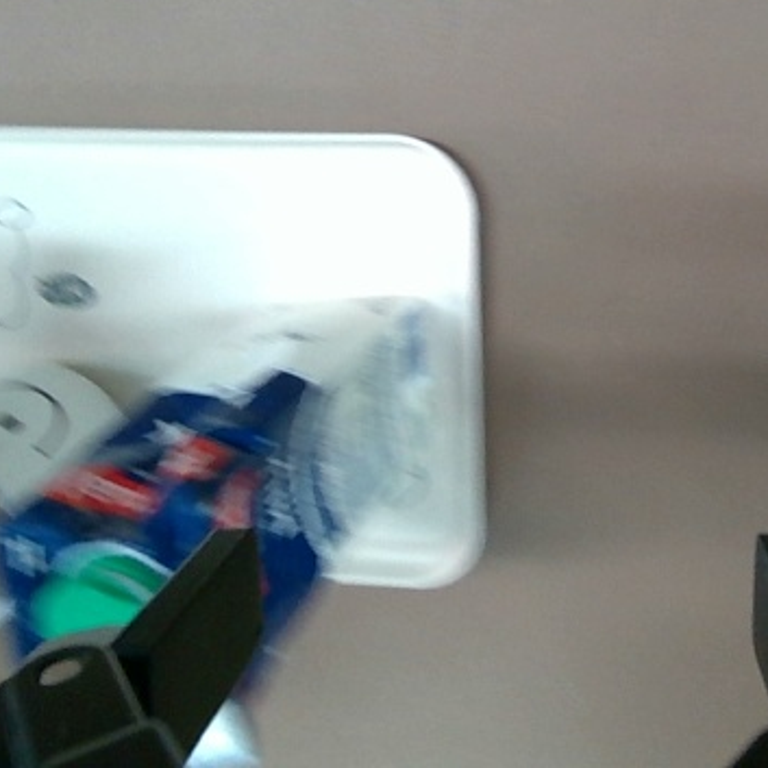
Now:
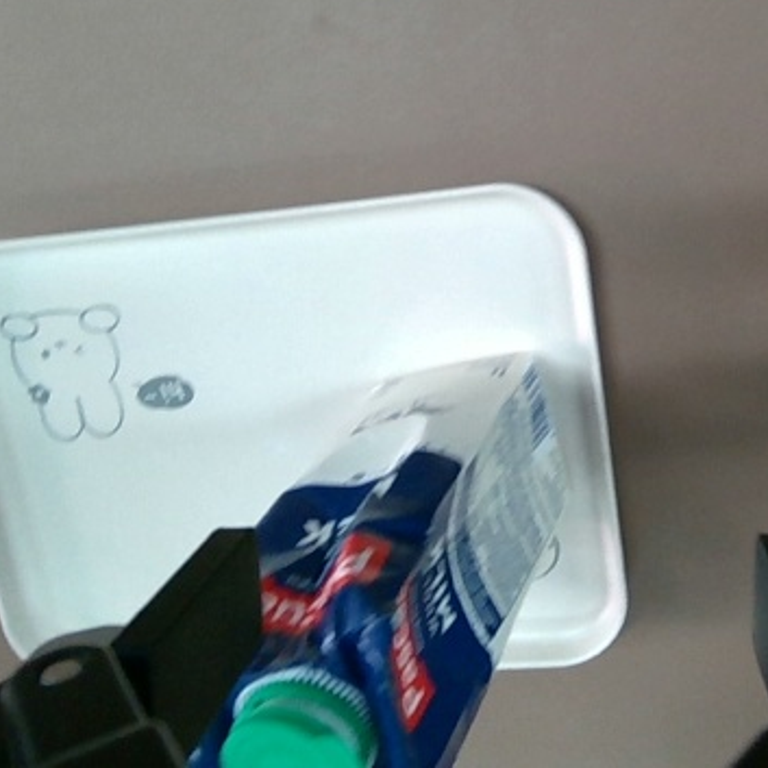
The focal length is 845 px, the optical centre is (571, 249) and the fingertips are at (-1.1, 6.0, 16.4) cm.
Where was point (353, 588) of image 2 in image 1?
[188, 484]
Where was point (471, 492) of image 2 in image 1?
[327, 415]
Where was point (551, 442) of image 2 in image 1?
[426, 382]
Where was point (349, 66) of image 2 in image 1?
[269, 2]
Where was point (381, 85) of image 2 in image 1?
[299, 26]
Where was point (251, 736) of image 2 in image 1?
[66, 594]
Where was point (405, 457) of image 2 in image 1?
[270, 377]
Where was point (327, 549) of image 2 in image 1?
[171, 447]
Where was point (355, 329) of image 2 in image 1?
[253, 254]
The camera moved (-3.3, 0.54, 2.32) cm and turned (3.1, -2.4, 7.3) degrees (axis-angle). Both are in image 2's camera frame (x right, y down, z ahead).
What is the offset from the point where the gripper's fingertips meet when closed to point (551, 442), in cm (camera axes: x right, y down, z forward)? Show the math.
Match in image 1: (426, 382)
Lens distortion: small
Corrected for the turn = (426, 382) rotated by (-3.1, 2.4, -7.3) degrees = (482, 444)
Shift in x = 482 - 551 = -69 px
Pixels from centre = 482 - 571 = -89 px
Depth = (focal length · move right - pixels from centre · move ahead) / shift = (845 · (-3.3) - (-89) · 2.32) / (-69) = (-2788.5 - (-206.48)) / (-69) = -2582.02 / (-69) = 37.4 cm
Right of the camera = (x - centre x) · depth / focal length = (551 - 571) · 37.4 / 845 = -0.9 cm
Down from the camera = (y - centre y) · depth / focal length = (442 - 249) · 37.4 / 845 = 8.5 cm
Offset = (right, down, depth) - fingertips = (-0.9, 8.5, 37.4) - (-1.1, 6.0, 16.4) = (0.2, 2.5, 21.0) cm
Between the fingers? no
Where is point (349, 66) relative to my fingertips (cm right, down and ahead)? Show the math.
Match in image 1: (269, 2)
Lens distortion: small
Corrected for the turn = (269, 2) rotated by (-3.1, 2.4, -7.3) degrees = (287, 91)
Shift in x = 287 - 349 = -62 px
Pixels from centre = 287 - 571 = -284 px
Depth = (focal length · move right - pixels from centre · move ahead) / shift = (845 · (-3.3) - (-284) · 2.32) / (-62) = (-2788.5 - (-658.88)) / (-62) = -2129.62 / (-62) = 34.3 cm
Right of the camera = (x - centre x) · depth / focal length = (349 - 571) · 34.3 / 845 = -9.0 cm
Down from the camera = (y - centre y) · depth / focal length = (66 - 249) · 34.3 / 845 = -7.4 cm
Offset = (right, down, depth) - fingertips = (-9.0, -7.4, 34.3) - (-1.1, 6.0, 16.4) = (-7.9, -13.4, 17.9) cm
Between the fingers? no
